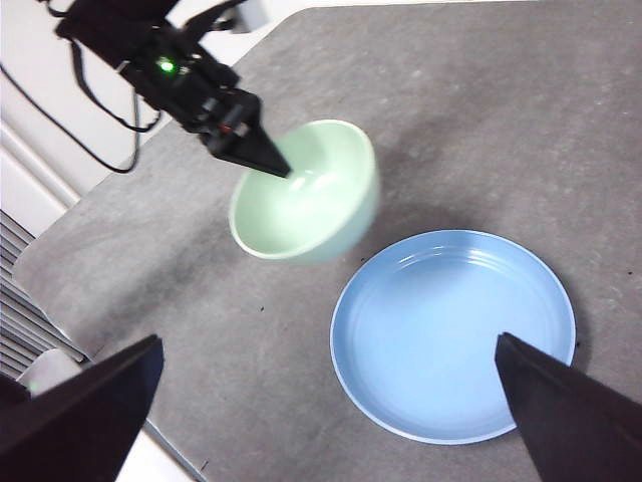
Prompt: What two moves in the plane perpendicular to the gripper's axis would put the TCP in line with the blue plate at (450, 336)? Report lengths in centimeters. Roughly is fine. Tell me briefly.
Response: Go 11 cm to the right and 15 cm down.

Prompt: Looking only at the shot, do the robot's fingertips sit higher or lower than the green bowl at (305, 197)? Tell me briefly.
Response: The robot's fingertips are lower in the shot.

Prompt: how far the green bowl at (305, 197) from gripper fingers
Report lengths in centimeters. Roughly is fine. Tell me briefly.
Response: About 34 cm from the green bowl at (305, 197).

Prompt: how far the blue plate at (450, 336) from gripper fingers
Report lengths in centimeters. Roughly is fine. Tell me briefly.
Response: About 30 cm from the blue plate at (450, 336).

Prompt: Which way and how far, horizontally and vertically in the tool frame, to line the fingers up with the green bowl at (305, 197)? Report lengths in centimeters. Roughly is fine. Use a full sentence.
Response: Move the gripper 2 cm to the left and 5 cm down.

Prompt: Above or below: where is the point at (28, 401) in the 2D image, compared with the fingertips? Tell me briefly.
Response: The point at (28, 401) appears below the fingertips in the 2D image.

